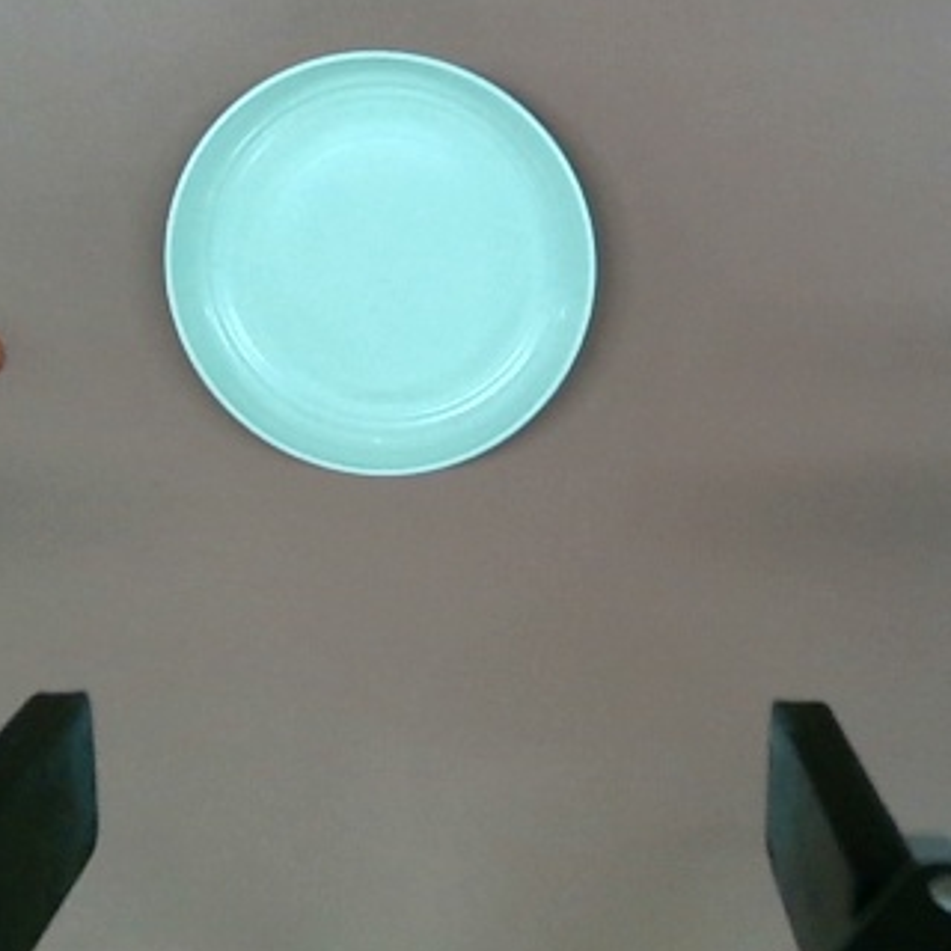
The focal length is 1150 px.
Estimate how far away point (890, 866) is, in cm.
11.3
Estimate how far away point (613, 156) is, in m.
0.543
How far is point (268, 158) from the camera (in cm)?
53.8
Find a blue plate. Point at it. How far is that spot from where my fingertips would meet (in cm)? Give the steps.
Where the fingertips would meet: pixel (442, 726), depth ~ 16.4 cm
Blue plate: pixel (381, 251), depth ~ 54.8 cm
Ahead = object depth - fingertip depth = 54.8 - 16.4 = 38.4 cm
Right of the fingertips ~ -5.4 cm
Down from the fingertips ~ -8.7 cm
Straight-line distance = sqrt(ahead**2 + right**2 + down**2) = sqrt(38.4**2 + (-5.4)**2 + (-8.7)**2) = 39.7 cm
